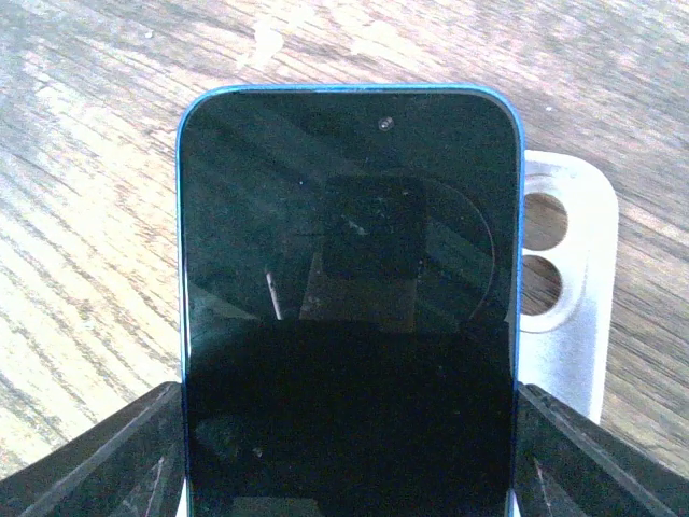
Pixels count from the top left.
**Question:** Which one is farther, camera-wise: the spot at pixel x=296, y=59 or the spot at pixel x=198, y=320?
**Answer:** the spot at pixel x=296, y=59

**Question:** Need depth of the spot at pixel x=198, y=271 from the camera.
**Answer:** 8.6 cm

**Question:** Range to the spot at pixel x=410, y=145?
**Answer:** 8.1 cm

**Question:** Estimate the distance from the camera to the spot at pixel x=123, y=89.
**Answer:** 15.2 cm

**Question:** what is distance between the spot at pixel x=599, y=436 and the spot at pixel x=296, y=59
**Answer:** 13.5 cm

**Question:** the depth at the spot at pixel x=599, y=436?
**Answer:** 6.9 cm

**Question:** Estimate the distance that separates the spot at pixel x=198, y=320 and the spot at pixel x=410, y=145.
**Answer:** 5.6 cm

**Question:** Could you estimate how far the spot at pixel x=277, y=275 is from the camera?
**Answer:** 8.5 cm

